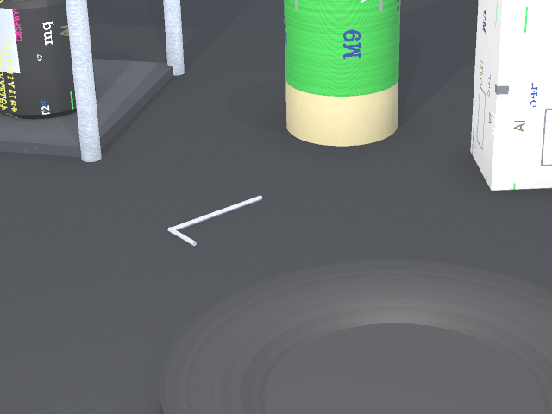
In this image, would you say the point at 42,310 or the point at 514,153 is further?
the point at 514,153

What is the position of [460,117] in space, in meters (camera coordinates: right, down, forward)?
(0.148, -0.072, 0.939)

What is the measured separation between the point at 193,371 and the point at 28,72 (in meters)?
0.401

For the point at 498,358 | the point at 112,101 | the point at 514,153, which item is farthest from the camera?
the point at 112,101

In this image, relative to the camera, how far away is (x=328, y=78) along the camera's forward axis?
870 millimetres

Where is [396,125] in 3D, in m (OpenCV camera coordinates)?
(0.094, -0.064, 0.917)

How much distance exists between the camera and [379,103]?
2.907ft

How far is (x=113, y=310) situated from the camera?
0.675 metres

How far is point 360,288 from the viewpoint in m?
0.667

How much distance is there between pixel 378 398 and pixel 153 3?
0.777 metres

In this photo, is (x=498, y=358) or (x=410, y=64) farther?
(x=410, y=64)

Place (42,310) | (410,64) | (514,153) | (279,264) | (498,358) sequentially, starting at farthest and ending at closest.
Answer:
(410,64), (514,153), (279,264), (42,310), (498,358)

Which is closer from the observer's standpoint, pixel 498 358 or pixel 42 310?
pixel 498 358

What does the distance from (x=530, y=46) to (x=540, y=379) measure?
0.262 metres

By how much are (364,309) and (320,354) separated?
1.88 inches

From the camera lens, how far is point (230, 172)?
85.1 cm

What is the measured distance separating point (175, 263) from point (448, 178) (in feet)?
0.726

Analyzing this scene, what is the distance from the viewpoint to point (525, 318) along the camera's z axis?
63.4 cm

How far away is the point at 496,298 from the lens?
2.138 feet

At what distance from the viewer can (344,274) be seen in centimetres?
67.6

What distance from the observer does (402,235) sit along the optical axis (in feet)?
2.472

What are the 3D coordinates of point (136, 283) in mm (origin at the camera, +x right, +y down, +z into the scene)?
(-84, 46, 704)

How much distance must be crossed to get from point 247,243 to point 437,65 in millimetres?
384
